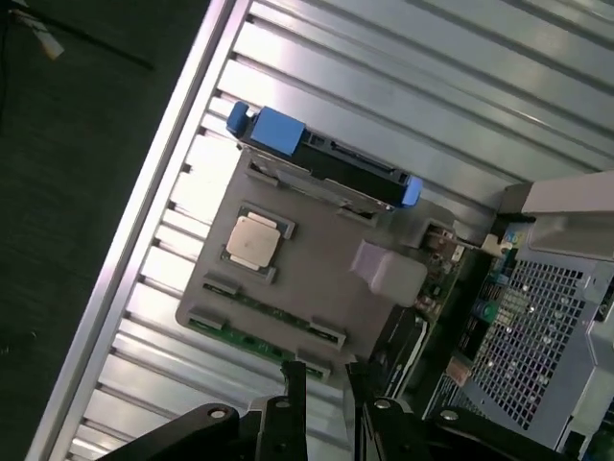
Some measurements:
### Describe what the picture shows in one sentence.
Computer parts rest on a gray board on a ridged metal surface, with a partly visible computer chassis to the right and a black gripper at the bottom.

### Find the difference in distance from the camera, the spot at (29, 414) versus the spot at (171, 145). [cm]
87.0 centimeters more distance.

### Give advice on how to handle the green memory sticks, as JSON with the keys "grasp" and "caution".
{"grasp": "hold by the edges with a light grip", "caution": "avoid touching the contacts and guard against static"}

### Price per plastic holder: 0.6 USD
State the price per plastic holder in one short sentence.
Each plastic holder costs 0.6 USD.

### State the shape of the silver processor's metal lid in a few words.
Roughly square with rounded corners

